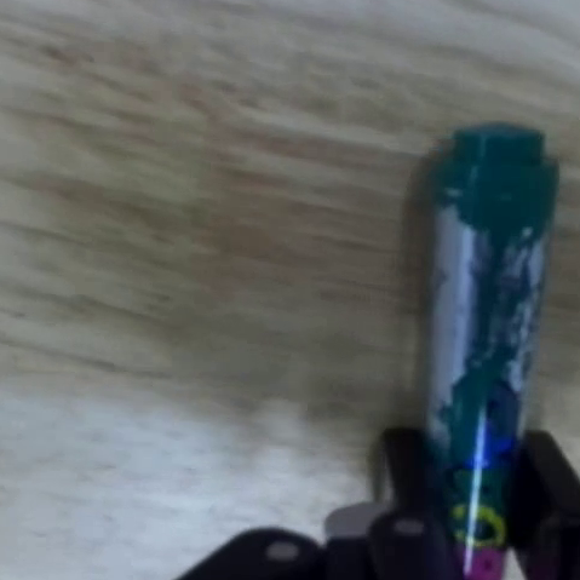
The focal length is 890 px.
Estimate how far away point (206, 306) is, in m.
0.154
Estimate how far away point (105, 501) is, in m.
0.166
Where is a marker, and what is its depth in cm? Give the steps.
Location: (493, 274)
Opposite edges: (425, 363), (530, 368)
Apparent span = sqrt((530 - 425)**2 + (368 - 363)**2) = 105 px
Actual span ~ 1.7 cm
Distance from the camera = focal length * actual span / apparent span = 890 * 1.7 / 105 = 14.4 cm
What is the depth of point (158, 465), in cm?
16.5
